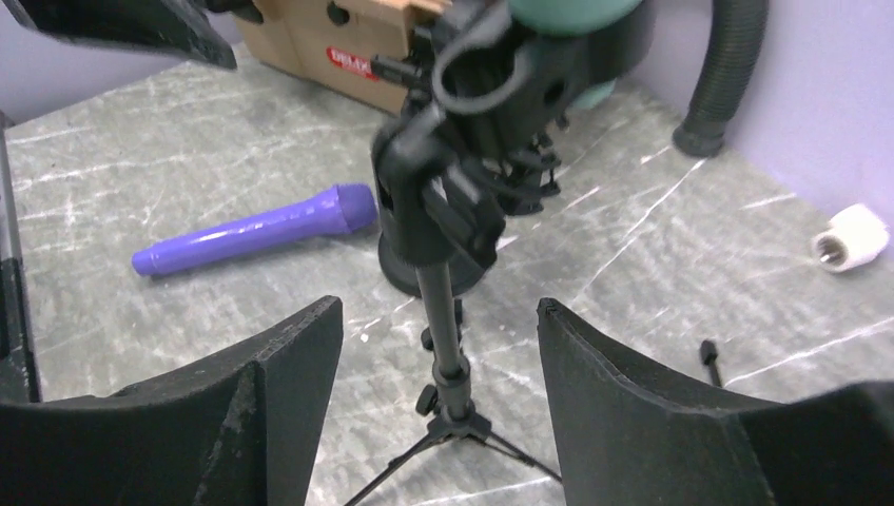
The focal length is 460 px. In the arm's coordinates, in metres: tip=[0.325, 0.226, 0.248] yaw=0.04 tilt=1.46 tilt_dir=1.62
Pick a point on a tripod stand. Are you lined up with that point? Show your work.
Tripod stand: at (448, 348)
Where the gripper would land if it went straight down: (437, 308)
Offset right in the image ≈ 0.000 m
Offset up in the image ≈ 0.006 m (measured parallel to the ground, though from here the point appears below the landing spot)
Image right, in the arm's axes = (cos(yaw), sin(yaw)) = (cos(0.04), sin(0.04)) = (0.999, 0.040)
Image up, in the arm's axes = (-sin(yaw), cos(yaw)) = (-0.040, 0.999)
Move = offset right · image right + offset up · image up = 0.000 · (0.999, 0.040) + 0.006 · (-0.040, 0.999) = (0.000, 0.006) m
Target = tip + move = (0.325, 0.226) + (0.000, 0.006) = (0.325, 0.232) m
Distance to move = √(0.000² + 0.006²) = 0.006 m
Lined up (within 0.02 m)? 0.006 < 0.02, so yes
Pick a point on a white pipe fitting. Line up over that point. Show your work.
White pipe fitting: at (849, 237)
Where the gripper would land if it went straight down: (437, 308)
Offset right in the image ≈ 0.353 m
Offset up in the image ≈ 0.173 m
Image right, in the arm's axes = (cos(yaw), sin(yaw)) = (cos(0.04), sin(0.04)) = (0.999, 0.040)
Image up, in the arm's axes = (-sin(yaw), cos(yaw)) = (-0.040, 0.999)
Move = offset right · image right + offset up · image up = 0.353 · (0.999, 0.040) + 0.173 · (-0.040, 0.999) = (0.346, 0.187) m
Target = tip + move = (0.325, 0.226) + (0.346, 0.187) = (0.671, 0.413) m
Distance to move = √(0.346² + 0.187²) = 0.393 m
Already lined up (within 0.02 m)? 0.393 ≥ 0.02, so no
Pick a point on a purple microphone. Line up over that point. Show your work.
Purple microphone: at (253, 227)
Where the gripper would land if it went straight down: (437, 308)
Offset right in the image ≈ -0.197 m
Offset up in the image ≈ 0.194 m
Image right, in the arm's axes = (cos(yaw), sin(yaw)) = (cos(0.04), sin(0.04)) = (0.999, 0.040)
Image up, in the arm's axes = (-sin(yaw), cos(yaw)) = (-0.040, 0.999)
Move = offset right · image right + offset up · image up = -0.197 · (0.999, 0.040) + 0.194 · (-0.040, 0.999) = (-0.205, 0.186) m
Target = tip + move = (0.325, 0.226) + (-0.205, 0.186) = (0.120, 0.412) m
Distance to move = √((-0.205)² + 0.186²) = 0.277 m
Already lined up (within 0.02 m)? 0.277 ≥ 0.02, so no
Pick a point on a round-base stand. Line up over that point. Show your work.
Round-base stand: at (399, 276)
Where the gripper would land if it went straight down: (437, 308)
Offset right in the image ≈ -0.057 m
Offset up in the image ≈ 0.149 m
Image right, in the arm's axes = (cos(yaw), sin(yaw)) = (cos(0.04), sin(0.04)) = (0.999, 0.040)
Image up, in the arm's axes = (-sin(yaw), cos(yaw)) = (-0.040, 0.999)
Move = offset right · image right + offset up · image up = -0.057 · (0.999, 0.040) + 0.149 · (-0.040, 0.999) = (-0.063, 0.147) m
Target = tip + move = (0.325, 0.226) + (-0.063, 0.147) = (0.262, 0.373) m
Distance to move = √((-0.063)² + 0.147²) = 0.160 m
Already lined up (within 0.02 m)? 0.160 ≥ 0.02, so no
